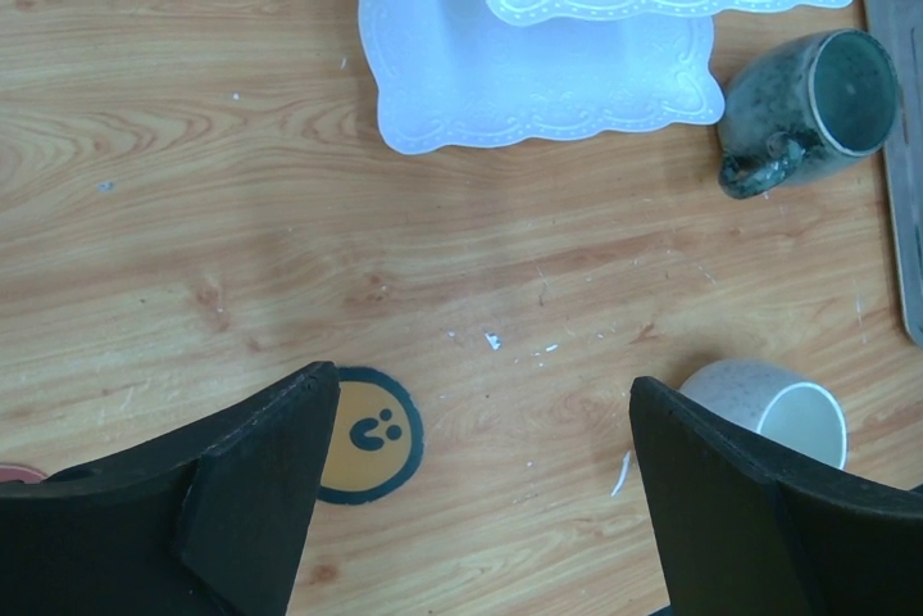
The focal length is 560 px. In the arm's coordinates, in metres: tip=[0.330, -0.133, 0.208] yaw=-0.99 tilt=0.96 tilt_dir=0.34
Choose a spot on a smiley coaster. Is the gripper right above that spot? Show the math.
Smiley coaster: pixel (374, 449)
Spot straight below the gripper: (382, 355)
Error right in the image ~ -0.003 m
Error up in the image ~ -0.057 m
Image right, in the arm's axes = (cos(yaw), sin(yaw)) = (cos(-0.99), sin(-0.99)) = (0.549, -0.836)
Image up, in the arm's axes = (-sin(yaw), cos(yaw)) = (0.836, 0.549)
Move = error right * image right + error up * image up = -0.003 * (0.549, -0.836) + (-0.057) * (0.836, 0.549) = (-0.049, -0.029) m
Goal = tip + move = (0.330, -0.133) + (-0.049, -0.029) = (0.281, -0.162) m
Distance to move = sqrt((-0.049)**2 + (-0.029)**2) = 0.057 m
Lined up (within 0.02 m)? 0.057 >= 0.02, so no
